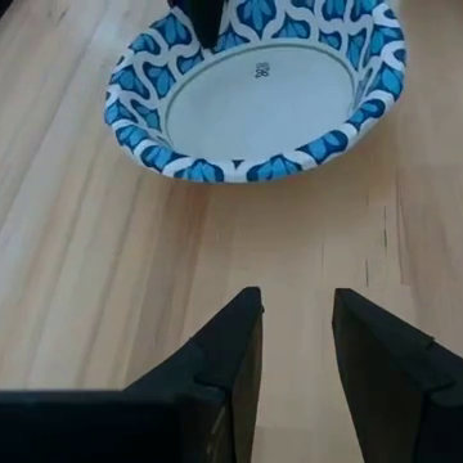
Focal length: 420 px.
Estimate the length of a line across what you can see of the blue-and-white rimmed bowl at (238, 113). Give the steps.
True span ≈ 17.2 cm
Edge pixels: (108, 91), (401, 91)
Apparent span = 401 − 108 = 293 px
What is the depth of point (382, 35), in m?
0.23
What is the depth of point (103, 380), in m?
0.21
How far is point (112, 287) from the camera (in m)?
0.24
